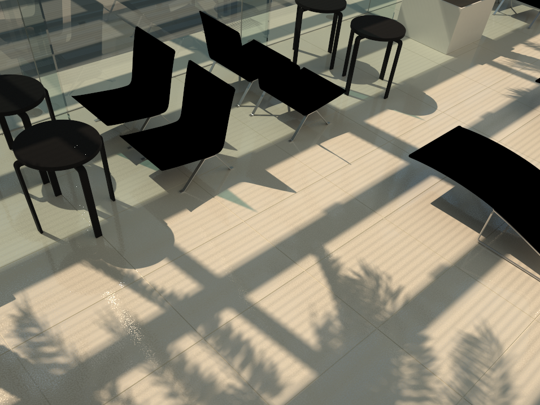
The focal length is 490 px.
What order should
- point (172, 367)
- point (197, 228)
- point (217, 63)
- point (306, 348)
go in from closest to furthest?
point (172, 367)
point (306, 348)
point (197, 228)
point (217, 63)

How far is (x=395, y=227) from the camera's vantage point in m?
4.86

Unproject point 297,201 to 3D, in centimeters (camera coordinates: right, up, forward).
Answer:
(28, 1, 505)

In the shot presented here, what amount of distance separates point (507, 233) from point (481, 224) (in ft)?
0.85

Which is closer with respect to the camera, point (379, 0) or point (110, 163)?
point (110, 163)

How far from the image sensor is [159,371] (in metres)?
3.42

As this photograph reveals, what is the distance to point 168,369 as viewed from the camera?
344 centimetres

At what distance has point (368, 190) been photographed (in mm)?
5283

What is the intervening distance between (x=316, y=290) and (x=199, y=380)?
1.30 meters

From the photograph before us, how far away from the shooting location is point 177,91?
21.5 feet

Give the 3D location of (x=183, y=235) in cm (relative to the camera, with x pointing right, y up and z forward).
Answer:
(-80, -30, 454)

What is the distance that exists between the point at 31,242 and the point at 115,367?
61.8 inches

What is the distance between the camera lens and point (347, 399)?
3.36m

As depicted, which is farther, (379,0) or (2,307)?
(379,0)

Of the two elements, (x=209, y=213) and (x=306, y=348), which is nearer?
(x=306, y=348)

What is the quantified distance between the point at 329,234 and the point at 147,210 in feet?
5.74

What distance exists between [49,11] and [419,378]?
195 inches

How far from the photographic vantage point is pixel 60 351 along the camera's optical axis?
137 inches

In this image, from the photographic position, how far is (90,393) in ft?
10.6

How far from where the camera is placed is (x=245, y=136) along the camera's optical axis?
19.3ft

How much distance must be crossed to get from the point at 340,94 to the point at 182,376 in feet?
12.9

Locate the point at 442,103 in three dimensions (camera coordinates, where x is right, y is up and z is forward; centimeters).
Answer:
(228, 128, 686)

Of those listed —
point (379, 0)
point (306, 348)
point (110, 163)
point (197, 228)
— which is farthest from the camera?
point (379, 0)
